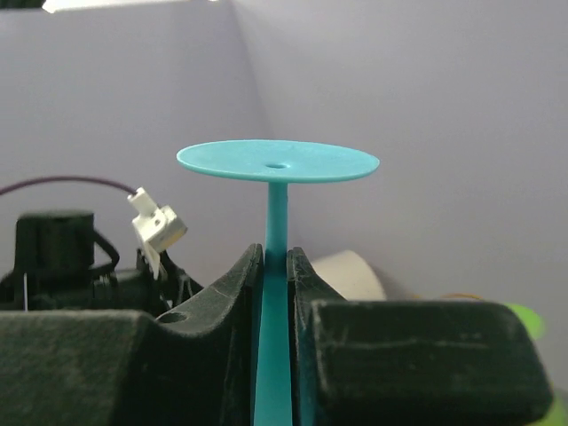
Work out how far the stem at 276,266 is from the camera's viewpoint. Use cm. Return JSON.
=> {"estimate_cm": 13.9}
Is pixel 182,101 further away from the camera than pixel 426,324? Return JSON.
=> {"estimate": true}
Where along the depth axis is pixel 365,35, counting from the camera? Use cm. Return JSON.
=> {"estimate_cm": 63.5}
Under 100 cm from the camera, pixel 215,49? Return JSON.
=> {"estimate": true}
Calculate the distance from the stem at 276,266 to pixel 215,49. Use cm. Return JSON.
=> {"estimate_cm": 81.0}
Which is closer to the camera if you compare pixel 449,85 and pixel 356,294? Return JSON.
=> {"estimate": "pixel 449,85"}
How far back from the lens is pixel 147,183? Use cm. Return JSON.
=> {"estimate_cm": 73.7}
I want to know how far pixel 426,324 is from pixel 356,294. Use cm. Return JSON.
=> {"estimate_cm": 71.9}
